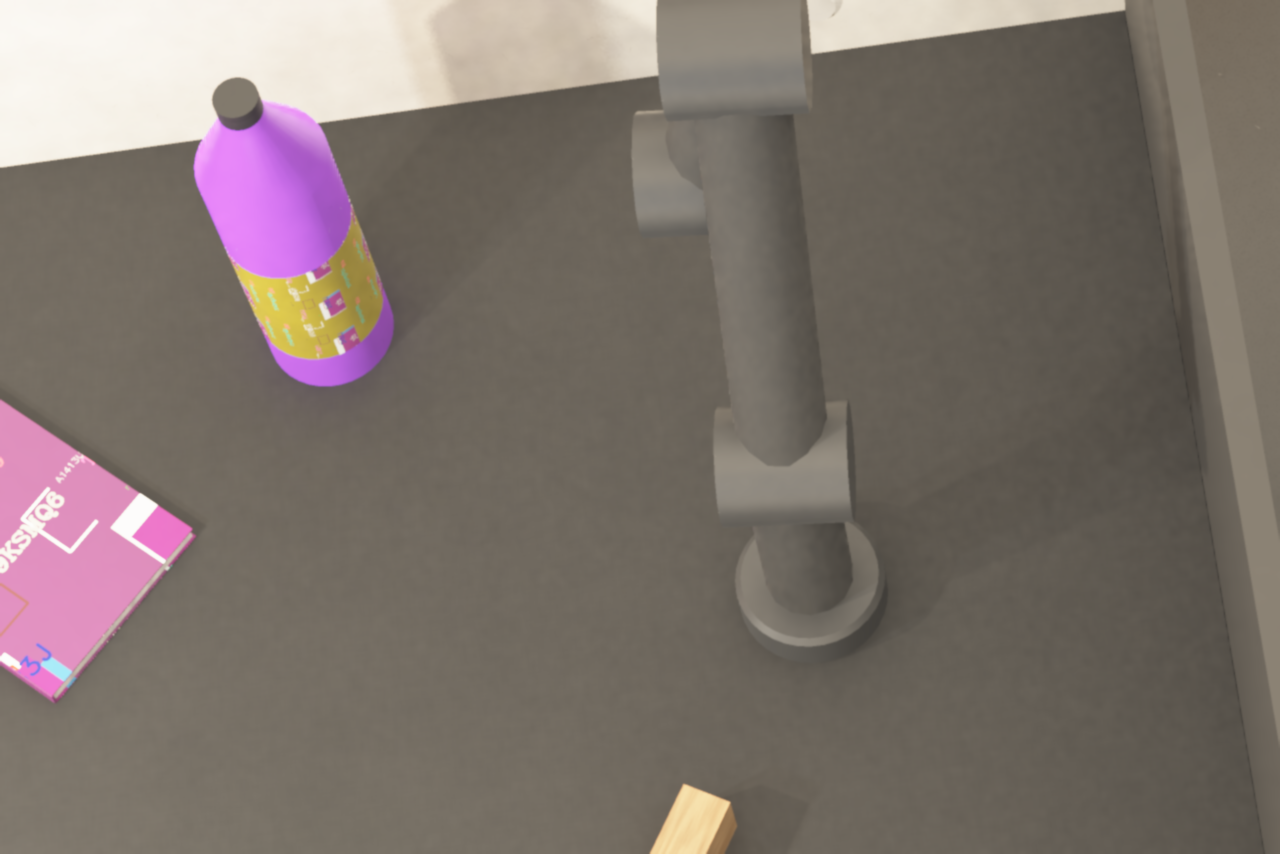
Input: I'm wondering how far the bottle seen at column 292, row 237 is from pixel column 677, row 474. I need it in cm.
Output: 32 centimeters
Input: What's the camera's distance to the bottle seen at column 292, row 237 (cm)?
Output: 259 centimeters
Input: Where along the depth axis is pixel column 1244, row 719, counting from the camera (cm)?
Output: 256 centimeters
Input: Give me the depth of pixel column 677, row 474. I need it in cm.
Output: 271 centimeters
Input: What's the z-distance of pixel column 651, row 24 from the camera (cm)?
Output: 279 centimeters
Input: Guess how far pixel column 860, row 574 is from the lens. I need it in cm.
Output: 262 centimeters
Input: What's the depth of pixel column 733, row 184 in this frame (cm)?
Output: 230 centimeters
